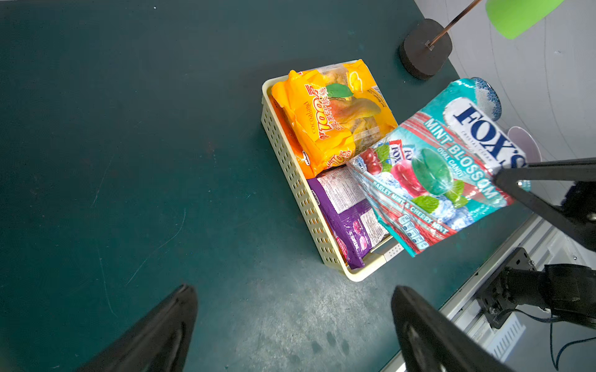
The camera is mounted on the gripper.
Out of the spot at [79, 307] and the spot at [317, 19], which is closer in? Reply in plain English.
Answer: Between the spot at [79, 307] and the spot at [317, 19], the lens is nearest to the spot at [79, 307].
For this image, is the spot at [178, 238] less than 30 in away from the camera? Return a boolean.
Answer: true
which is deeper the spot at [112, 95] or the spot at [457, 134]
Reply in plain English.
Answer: Out of the spot at [112, 95] and the spot at [457, 134], the one further from the camera is the spot at [112, 95].
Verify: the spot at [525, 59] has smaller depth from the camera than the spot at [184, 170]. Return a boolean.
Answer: false
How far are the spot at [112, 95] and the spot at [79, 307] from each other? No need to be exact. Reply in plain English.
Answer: The distance from the spot at [112, 95] to the spot at [79, 307] is 11 in.
